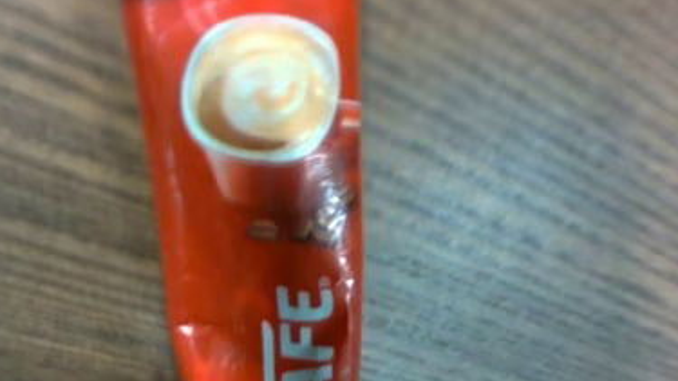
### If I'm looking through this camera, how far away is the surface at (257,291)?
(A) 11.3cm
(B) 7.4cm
B

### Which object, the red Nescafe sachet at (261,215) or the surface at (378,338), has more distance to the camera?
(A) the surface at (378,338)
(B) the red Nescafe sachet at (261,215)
A

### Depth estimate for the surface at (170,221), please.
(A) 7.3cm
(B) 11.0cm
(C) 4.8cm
A

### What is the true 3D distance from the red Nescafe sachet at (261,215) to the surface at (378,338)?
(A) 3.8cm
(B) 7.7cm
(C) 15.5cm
A

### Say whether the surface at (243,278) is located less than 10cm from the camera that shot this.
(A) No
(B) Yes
B

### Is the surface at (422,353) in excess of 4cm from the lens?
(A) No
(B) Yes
B

